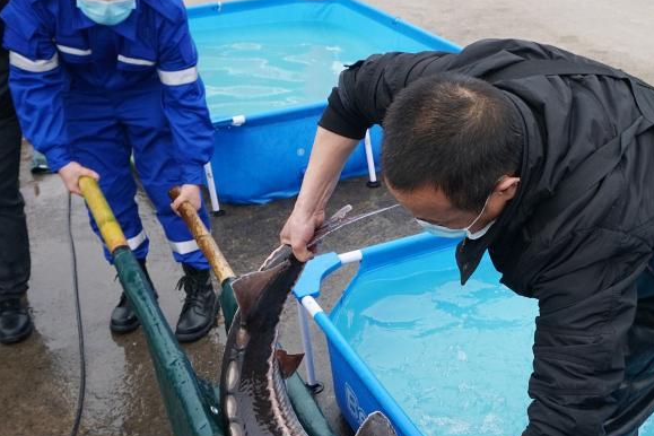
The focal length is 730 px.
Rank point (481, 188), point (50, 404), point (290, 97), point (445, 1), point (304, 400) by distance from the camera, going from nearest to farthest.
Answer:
point (481, 188) → point (304, 400) → point (50, 404) → point (290, 97) → point (445, 1)

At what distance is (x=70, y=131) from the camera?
10.3 feet

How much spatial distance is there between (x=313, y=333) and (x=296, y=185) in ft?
4.70

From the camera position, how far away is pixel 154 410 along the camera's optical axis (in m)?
3.07

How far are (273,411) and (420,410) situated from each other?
3.98ft

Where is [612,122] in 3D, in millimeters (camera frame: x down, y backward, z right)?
(-196, -1483, 587)

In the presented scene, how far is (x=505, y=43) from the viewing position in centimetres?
180

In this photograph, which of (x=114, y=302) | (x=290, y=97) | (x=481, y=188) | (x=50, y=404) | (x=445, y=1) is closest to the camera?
(x=481, y=188)

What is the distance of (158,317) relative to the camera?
206 centimetres

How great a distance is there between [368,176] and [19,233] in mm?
2172

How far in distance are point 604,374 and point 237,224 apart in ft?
10.5

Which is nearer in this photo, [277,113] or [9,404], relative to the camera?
[9,404]

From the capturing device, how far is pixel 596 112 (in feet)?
4.86

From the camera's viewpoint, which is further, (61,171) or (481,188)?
(61,171)

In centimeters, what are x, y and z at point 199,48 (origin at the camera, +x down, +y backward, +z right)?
(-166, -733, -125)

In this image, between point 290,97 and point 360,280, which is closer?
point 360,280

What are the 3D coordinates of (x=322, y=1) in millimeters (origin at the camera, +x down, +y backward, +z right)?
(-2098, -7210, -38)

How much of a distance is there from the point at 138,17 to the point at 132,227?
1029 mm

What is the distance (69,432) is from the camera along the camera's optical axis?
298 cm

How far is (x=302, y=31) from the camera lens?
25.2 ft

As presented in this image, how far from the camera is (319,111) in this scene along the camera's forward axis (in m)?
4.42

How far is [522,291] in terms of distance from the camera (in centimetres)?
156

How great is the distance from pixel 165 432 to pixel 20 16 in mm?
1691
